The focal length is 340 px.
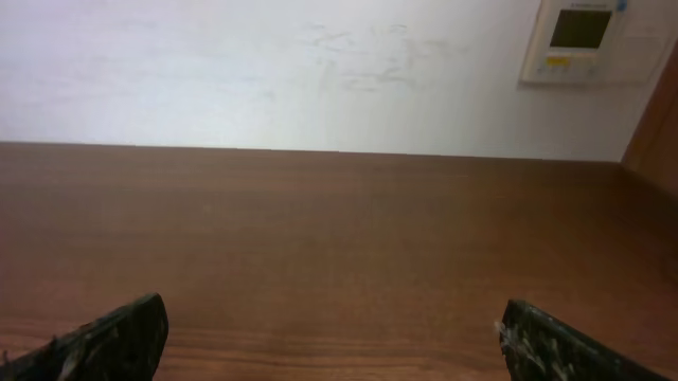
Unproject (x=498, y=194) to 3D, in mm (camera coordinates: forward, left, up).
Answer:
(516, -244, -7)

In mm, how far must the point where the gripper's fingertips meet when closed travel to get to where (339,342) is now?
208

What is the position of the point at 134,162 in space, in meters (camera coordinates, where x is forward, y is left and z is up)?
(0.555, 0.328, 0.044)

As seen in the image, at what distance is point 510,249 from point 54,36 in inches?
28.21

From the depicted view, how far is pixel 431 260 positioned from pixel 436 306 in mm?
64

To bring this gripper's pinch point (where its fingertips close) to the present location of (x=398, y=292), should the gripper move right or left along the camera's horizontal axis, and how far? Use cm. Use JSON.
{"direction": "right", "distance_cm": 6.1}

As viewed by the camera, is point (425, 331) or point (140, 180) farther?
point (140, 180)

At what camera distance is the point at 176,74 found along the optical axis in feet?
1.822

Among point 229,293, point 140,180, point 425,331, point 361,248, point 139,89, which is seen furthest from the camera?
point 139,89

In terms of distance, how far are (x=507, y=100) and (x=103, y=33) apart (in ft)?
2.176

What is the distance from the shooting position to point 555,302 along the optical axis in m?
0.330

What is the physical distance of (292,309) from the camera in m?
0.310

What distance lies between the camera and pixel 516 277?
357 millimetres

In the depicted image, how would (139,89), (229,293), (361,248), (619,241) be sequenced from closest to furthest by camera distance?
(229,293), (361,248), (619,241), (139,89)

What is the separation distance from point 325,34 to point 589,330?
49.6cm

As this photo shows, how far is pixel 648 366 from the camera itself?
27.5cm

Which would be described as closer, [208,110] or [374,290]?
[374,290]

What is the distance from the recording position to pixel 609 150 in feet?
2.103

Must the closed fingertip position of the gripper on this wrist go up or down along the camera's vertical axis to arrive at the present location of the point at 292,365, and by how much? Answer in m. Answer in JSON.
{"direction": "down", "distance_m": 0.100}

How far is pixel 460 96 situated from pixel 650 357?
42.8 centimetres

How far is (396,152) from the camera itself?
24.93 inches

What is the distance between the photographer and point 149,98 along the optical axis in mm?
573

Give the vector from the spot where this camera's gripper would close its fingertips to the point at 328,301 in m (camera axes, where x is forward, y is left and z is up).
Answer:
(0.226, 0.006, -0.069)

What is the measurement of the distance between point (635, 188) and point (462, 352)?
0.487 m

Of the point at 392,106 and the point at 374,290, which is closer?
the point at 374,290

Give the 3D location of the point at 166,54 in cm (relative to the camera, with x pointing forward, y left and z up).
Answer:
(54.1, 26.8, 21.4)

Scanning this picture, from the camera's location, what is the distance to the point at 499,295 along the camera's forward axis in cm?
33.5
